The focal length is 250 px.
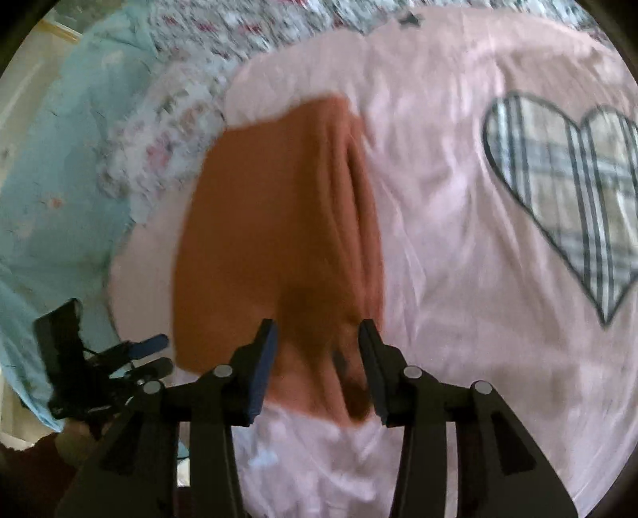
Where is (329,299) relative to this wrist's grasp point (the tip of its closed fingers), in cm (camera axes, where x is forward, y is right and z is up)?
(1.7, 0.7, 1.4)

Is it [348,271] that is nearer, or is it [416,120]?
[348,271]

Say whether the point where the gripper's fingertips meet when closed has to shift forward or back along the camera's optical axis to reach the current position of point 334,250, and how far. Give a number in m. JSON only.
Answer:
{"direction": "forward", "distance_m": 0.025}

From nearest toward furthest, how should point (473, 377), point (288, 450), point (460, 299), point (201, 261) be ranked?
point (473, 377)
point (460, 299)
point (288, 450)
point (201, 261)

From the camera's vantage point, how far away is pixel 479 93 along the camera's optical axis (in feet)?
0.509

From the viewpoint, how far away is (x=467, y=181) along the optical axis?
16.5 cm

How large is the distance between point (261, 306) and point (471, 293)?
0.152 meters

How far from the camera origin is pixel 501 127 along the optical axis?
148 millimetres

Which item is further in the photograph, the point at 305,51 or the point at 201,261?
the point at 305,51

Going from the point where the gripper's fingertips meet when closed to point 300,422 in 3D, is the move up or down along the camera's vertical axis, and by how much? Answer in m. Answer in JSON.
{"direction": "down", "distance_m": 0.100}

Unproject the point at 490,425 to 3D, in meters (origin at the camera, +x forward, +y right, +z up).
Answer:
(0.048, 0.053, -0.050)

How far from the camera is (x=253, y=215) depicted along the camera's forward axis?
0.217m

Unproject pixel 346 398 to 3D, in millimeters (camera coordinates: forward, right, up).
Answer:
(128, 17, -81)

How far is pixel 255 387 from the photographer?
0.249 ft

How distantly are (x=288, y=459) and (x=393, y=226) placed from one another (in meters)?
0.223

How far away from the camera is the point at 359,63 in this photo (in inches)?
8.96

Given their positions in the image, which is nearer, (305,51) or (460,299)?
(460,299)

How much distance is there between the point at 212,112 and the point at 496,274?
55.9cm

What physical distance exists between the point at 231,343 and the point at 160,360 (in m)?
0.086

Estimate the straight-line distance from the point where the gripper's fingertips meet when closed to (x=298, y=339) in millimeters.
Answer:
32

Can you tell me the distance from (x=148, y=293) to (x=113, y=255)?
12.05 inches

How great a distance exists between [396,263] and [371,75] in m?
0.218

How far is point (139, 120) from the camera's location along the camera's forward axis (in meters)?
0.408

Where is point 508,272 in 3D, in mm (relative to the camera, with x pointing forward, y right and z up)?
(130, 130, -7)

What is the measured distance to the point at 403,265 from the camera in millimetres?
173

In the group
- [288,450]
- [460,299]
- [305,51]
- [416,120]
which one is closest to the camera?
[460,299]

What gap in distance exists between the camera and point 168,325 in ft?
1.041
